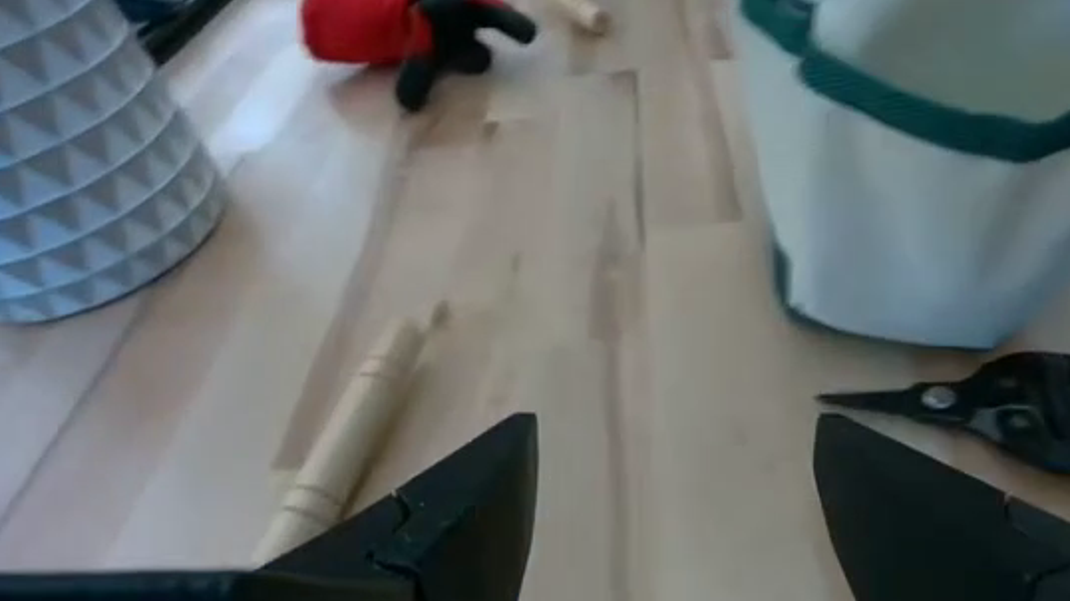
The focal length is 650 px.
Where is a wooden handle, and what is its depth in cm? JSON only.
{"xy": [356, 428], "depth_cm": 20.8}
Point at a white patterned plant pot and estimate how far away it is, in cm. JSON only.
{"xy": [100, 182], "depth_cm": 26.7}
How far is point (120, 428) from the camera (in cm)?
24.0
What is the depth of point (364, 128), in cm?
37.8
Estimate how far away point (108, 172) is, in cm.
26.8
